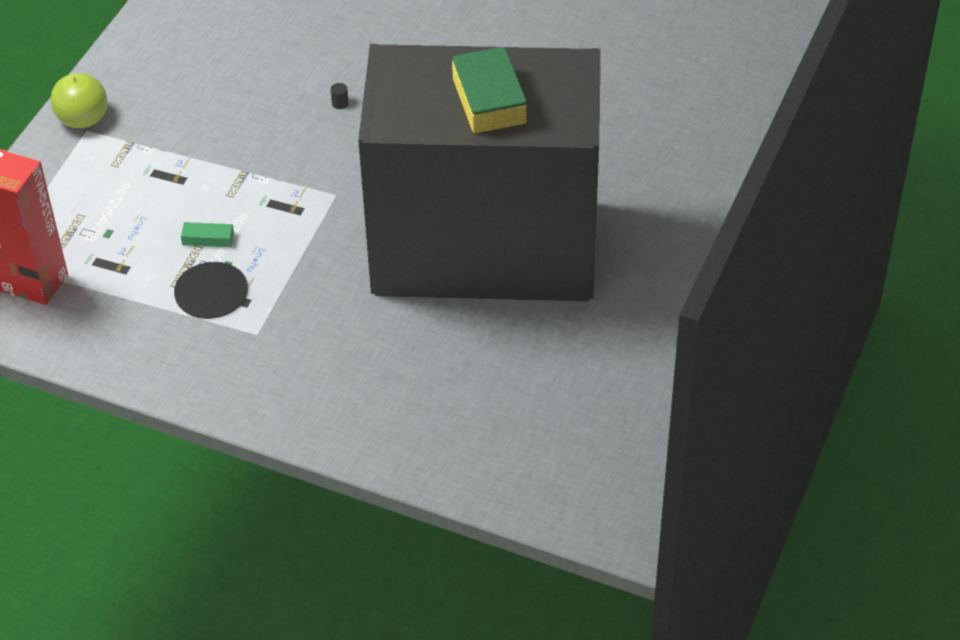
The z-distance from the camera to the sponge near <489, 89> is 2.54 meters.
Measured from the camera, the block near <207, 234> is 2.80 meters away.
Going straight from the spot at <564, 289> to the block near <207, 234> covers 0.49 meters.
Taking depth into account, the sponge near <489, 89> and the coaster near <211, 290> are 0.49 meters apart.
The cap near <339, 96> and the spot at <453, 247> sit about 0.40 meters from each other.
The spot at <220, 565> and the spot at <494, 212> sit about 1.08 meters from each other.
